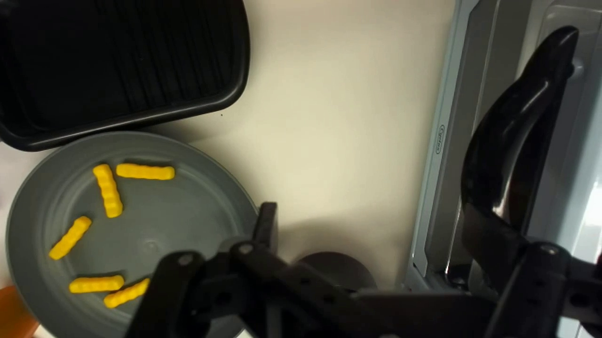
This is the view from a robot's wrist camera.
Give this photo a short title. Gripper above a kitchen-like tabletop
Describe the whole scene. A round grey plate with several yellow, stick-shaped pieces sits on the left of a pale surface, below a black ridged tray. On the right is a silver-grey object with a curved black handle. Dark gripper parts reach in from the bottom edge.
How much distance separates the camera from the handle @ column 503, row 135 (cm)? Somewhere near 17.1 cm.
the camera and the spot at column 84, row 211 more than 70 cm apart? No
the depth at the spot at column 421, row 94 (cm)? I'd estimate 34.7 cm.
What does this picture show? It shows a black gripper over a pale surface with a grey plate of yellow pieces, a black tray and a silver-grey object with a black handle.
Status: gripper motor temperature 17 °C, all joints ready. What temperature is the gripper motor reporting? The gripper motor is reporting 17 °C.
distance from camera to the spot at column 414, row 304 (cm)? It's 9.2 cm away.
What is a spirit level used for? A spirit level is used to check whether a surface is perfectly horizontal or vertical.
